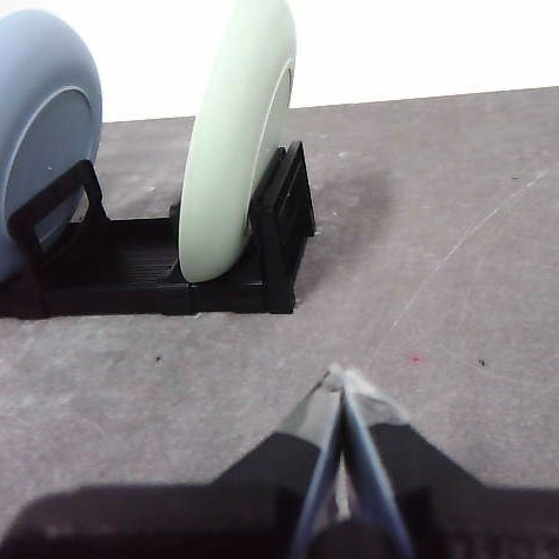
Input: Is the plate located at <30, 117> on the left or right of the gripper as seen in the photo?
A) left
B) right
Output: A
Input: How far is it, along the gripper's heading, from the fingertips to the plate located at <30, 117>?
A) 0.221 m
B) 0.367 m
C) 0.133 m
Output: A
